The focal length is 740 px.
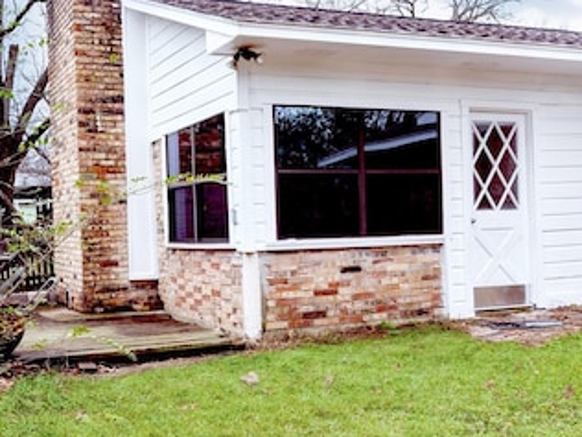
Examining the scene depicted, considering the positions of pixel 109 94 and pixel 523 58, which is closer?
pixel 523 58

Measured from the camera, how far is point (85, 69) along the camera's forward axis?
9129 millimetres

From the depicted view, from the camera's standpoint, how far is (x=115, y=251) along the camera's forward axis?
912 centimetres

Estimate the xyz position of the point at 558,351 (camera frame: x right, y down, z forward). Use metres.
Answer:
(2.10, 1.04, 5.92)

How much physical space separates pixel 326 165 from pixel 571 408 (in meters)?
3.37

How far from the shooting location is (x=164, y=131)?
8.80 m

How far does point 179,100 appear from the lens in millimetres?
8280

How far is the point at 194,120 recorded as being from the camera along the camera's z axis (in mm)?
7906

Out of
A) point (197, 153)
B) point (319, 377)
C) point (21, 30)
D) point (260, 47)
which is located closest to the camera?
point (319, 377)

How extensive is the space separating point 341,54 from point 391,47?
1.54ft

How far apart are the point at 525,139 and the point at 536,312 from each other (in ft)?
6.19

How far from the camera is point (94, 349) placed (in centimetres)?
645

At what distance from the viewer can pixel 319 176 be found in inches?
280

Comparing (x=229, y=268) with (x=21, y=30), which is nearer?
(x=229, y=268)

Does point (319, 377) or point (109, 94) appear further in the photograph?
point (109, 94)

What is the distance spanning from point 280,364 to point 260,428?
159cm

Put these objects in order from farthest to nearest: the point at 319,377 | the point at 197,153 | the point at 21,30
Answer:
the point at 21,30
the point at 197,153
the point at 319,377

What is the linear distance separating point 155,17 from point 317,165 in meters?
3.06

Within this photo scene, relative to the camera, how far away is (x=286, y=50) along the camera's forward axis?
6.80 m

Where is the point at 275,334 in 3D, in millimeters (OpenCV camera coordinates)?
(-149, 1069, 6834)

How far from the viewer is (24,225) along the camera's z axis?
513cm

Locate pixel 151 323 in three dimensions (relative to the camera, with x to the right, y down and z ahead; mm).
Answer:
(-1538, 1157, 8129)

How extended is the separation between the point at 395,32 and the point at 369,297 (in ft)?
8.25
